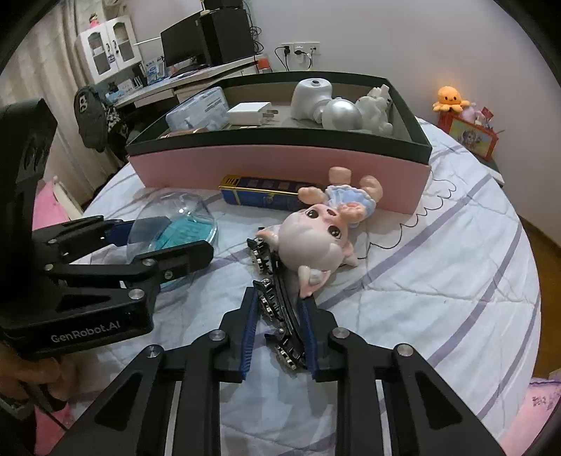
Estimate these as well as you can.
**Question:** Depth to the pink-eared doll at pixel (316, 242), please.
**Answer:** 10.2 cm.

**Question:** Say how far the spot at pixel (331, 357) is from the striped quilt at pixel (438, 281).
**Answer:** 9.4 cm.

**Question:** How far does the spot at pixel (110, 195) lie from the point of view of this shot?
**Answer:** 22.1 cm.

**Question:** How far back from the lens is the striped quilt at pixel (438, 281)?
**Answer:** 10.7 cm.

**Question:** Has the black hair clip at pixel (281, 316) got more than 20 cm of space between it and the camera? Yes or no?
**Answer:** No.

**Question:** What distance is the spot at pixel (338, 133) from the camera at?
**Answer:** 11.7 cm.

